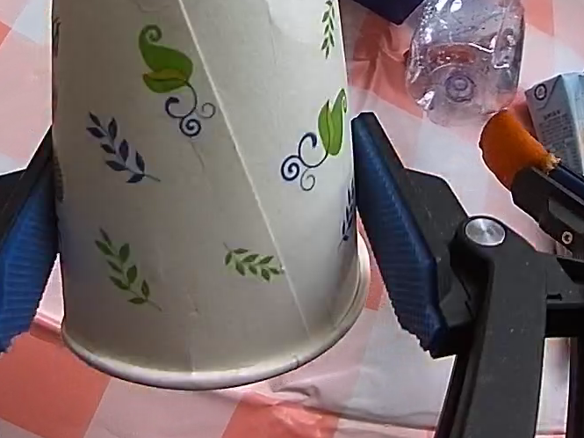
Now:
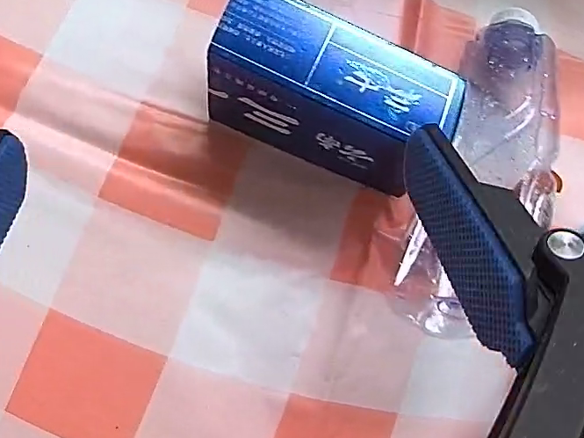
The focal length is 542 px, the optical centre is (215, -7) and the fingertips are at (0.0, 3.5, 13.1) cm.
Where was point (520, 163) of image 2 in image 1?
[489, 21]
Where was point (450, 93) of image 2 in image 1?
out of view
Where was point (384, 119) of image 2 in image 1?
out of view
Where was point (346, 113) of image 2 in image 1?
out of view
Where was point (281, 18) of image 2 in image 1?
out of view
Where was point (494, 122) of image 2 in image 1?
out of view
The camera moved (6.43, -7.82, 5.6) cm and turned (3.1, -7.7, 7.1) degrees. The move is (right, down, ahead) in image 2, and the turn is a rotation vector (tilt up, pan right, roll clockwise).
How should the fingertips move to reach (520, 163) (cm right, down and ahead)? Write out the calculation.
Match in image 1: (489, 21)
Lens distortion: too large to triangulate
Depth ≈ 19.3 cm
Right of the camera ≈ 12.7 cm
Down from the camera ≈ 7.1 cm
From the fingertips = (right, down, depth) - fingertips = (12.7, 7.1, 19.3) - (0.0, 3.5, 13.1) = (12.7, 3.6, 6.2) cm
Between the fingers? no
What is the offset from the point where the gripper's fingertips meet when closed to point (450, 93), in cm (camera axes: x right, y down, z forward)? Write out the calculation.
Match in image 1: out of view, so can't triangulate
Depth ≈ 20.9 cm
Right of the camera ≈ 9.8 cm
Down from the camera ≈ 4.2 cm
From the fingertips = (right, down, depth) - fingertips = (9.8, 4.2, 20.9) - (0.0, 3.5, 13.1) = (9.8, 0.7, 7.8) cm
Between the fingers? no
